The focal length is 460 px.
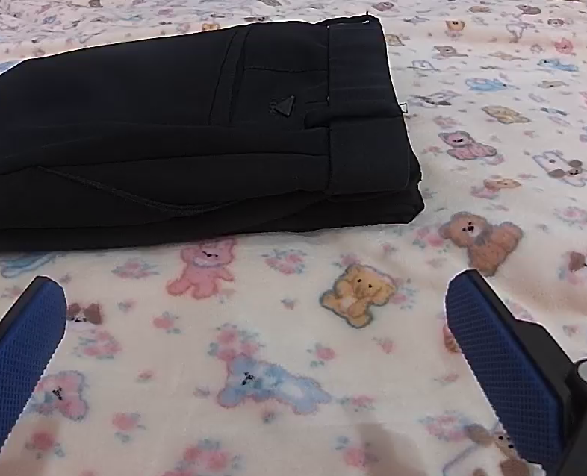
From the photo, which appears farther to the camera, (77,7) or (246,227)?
(77,7)

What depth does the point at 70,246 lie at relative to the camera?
0.778 feet

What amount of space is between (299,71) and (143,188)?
150 millimetres

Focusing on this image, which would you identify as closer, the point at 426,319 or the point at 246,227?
the point at 426,319

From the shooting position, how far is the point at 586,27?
1.754ft

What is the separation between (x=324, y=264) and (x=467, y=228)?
0.250ft

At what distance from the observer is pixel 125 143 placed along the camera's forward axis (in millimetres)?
242

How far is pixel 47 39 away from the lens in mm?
545

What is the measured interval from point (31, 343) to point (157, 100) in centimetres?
24.2

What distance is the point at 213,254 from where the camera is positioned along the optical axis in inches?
9.34

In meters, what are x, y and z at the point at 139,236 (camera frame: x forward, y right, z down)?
(0.239, -0.082, 0.001)

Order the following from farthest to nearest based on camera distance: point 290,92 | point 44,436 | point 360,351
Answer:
point 290,92, point 360,351, point 44,436

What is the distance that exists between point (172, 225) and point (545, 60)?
1.470 ft

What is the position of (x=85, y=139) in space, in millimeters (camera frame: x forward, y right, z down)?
(245, -121, -54)

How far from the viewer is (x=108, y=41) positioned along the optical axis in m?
0.524

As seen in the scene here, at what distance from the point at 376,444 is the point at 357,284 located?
87mm

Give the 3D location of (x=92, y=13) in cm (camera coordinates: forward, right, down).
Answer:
(70.2, -36.3, -39.6)

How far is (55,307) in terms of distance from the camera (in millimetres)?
101

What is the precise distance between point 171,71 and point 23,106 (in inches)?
4.86

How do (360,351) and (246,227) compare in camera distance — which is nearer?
(360,351)

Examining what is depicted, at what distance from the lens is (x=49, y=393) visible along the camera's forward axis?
0.527ft

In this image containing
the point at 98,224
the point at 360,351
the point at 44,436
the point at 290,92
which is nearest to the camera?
the point at 44,436

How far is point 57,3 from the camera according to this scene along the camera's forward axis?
780 mm
